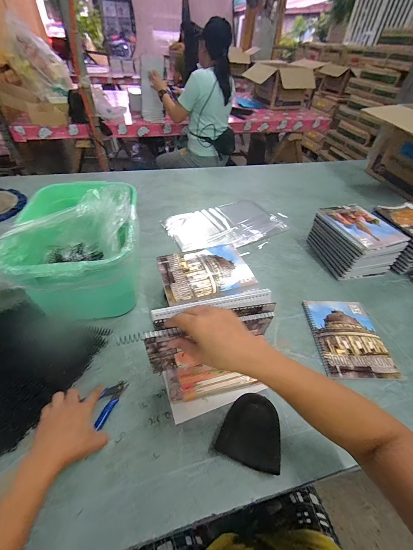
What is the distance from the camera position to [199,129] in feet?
5.440

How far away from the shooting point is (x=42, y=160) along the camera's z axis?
6.506 ft

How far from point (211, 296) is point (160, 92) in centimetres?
194.1

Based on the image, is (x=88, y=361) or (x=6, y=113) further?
(x=6, y=113)

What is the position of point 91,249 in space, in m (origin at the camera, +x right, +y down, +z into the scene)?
(-0.310, -0.069, 0.650)

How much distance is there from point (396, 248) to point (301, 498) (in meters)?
0.661

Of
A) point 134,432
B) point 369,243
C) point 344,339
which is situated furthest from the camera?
point 369,243

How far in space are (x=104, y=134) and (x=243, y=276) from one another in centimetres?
191.9

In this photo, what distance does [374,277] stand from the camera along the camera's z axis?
713 mm

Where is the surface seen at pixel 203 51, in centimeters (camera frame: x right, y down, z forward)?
(-1.6, -140.0, 151.6)

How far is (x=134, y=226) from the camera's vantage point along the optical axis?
523mm

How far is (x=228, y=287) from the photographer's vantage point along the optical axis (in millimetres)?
525

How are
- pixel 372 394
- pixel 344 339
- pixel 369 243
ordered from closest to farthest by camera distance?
pixel 372 394, pixel 344 339, pixel 369 243

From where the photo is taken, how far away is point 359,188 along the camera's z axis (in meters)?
1.333

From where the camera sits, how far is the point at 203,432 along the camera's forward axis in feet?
1.378

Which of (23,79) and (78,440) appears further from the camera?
(23,79)

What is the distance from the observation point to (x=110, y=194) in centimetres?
59.4

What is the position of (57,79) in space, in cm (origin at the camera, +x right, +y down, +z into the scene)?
(-126.6, -165.9, 205.4)

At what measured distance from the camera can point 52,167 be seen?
6.700ft

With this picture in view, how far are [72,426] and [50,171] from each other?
7.656 feet

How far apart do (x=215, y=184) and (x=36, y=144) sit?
1683mm

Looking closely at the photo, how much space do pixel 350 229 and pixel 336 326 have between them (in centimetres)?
28.6

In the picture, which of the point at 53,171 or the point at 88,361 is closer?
the point at 88,361
